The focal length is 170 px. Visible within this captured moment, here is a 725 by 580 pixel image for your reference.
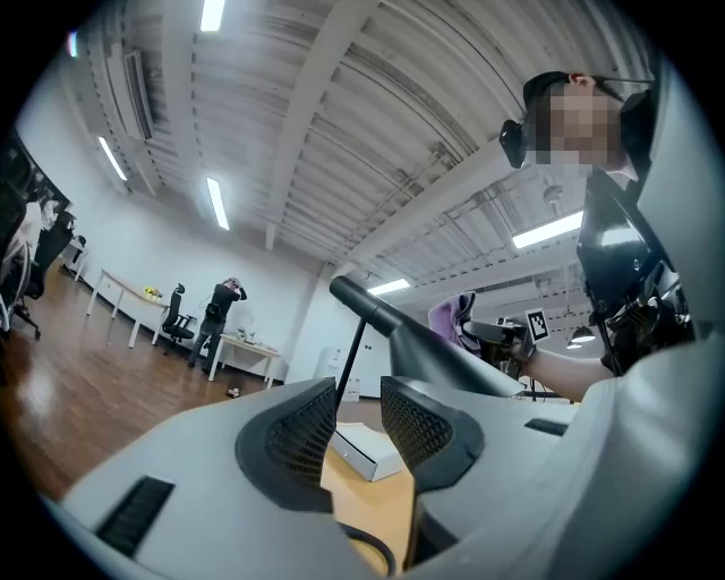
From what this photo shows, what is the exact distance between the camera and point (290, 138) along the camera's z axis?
4.293ft

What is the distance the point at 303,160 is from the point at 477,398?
2.45 metres

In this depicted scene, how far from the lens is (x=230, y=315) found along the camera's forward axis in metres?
2.78

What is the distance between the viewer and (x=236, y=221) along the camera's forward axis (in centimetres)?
307.4

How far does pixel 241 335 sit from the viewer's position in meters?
2.44

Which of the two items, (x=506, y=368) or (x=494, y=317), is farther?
(x=494, y=317)

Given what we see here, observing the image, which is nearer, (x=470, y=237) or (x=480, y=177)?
(x=480, y=177)

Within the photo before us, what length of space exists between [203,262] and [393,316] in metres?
3.96

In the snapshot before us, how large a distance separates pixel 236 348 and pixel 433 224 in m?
4.01

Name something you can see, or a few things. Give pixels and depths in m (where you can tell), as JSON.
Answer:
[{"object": "white box", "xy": [364, 450]}, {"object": "lamp", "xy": [431, 351], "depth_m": 0.170}]

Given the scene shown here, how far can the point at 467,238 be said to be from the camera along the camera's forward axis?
2218 millimetres

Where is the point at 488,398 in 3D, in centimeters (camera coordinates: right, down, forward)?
(6.5, 5.6, 6.6)

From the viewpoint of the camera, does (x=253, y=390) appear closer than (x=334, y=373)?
Yes

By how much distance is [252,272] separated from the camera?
10.303 feet

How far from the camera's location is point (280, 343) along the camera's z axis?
10.494ft

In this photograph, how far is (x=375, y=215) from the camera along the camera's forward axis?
2.36 m

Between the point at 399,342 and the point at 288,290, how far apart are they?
3.65 metres

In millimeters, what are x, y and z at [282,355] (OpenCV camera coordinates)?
(-1581, 1368, 3180)
